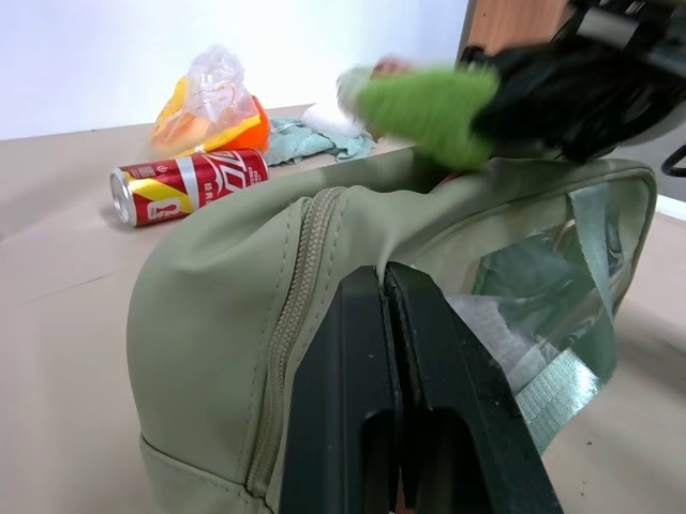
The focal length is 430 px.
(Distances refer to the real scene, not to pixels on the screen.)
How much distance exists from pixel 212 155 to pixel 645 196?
0.336 m

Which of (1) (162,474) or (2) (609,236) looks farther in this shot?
(2) (609,236)

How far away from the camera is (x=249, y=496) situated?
121 millimetres

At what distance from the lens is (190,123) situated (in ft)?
1.446

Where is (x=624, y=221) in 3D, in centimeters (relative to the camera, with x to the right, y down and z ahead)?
(13.5, -1.8, 20.1)

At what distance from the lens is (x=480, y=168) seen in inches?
5.43

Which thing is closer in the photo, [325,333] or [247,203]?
[325,333]

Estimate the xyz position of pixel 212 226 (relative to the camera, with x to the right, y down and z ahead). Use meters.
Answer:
(-0.037, -0.009, 0.120)

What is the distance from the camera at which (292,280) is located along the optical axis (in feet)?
0.355

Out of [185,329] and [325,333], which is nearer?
[325,333]

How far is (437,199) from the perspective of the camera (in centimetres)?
12.5

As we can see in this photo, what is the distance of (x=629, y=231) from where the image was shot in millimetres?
206

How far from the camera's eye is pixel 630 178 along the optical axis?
188 millimetres

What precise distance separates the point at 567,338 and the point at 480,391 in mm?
179

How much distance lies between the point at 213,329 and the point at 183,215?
30.3 centimetres

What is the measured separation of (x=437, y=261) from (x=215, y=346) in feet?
0.222

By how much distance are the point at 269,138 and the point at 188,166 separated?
20.2cm

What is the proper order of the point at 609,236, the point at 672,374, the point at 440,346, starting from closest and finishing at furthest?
the point at 440,346 → the point at 609,236 → the point at 672,374

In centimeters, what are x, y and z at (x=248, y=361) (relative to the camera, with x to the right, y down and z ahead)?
(-2.6, 2.8, 11.4)

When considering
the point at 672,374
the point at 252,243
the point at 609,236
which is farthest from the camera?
the point at 672,374

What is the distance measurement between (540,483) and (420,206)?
79 mm

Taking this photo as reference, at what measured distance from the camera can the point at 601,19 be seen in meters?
0.146

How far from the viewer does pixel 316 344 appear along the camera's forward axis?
0.069m
